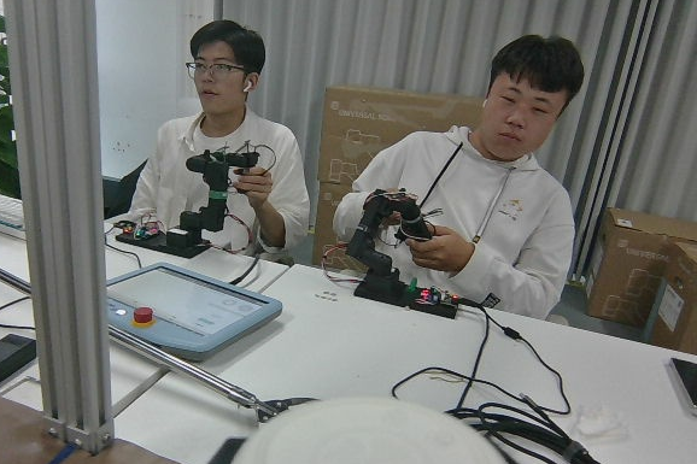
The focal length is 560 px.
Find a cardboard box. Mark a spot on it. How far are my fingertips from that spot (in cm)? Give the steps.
Where the fingertips would meet: pixel (354, 457), depth ~ 16.0 cm
Cardboard box: pixel (628, 264), depth ~ 263.0 cm
Forward = object depth - fingertip depth = 263.0 - 16.0 = 247.0 cm
Right of the fingertips ~ 146.8 cm
Down from the fingertips ~ -1.5 cm
Total distance = sqrt(forward**2 + right**2 + down**2) = sqrt(247.0**2 + 146.8**2 + (-1.5)**2) = 287.3 cm
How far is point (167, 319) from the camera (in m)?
0.88
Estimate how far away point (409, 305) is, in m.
1.07
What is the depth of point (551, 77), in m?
1.14
